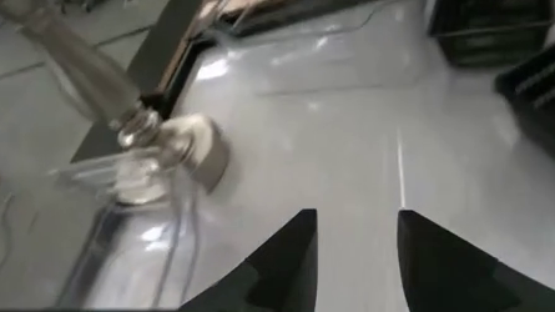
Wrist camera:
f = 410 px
### So which is further, the point at <434, 253> or the point at <543, 248>? Tell me briefly.
The point at <543, 248> is more distant.

### What's the distance to the point at <262, 92> from the camera position? (in centimeters) No need to be exact. Tell me briefly.
Around 53cm.

### Tell me the distance from the viewpoint to the point at <166, 277>. (in centimeters) No need to be exact. Tell me briefly.
I'd estimate 40cm.

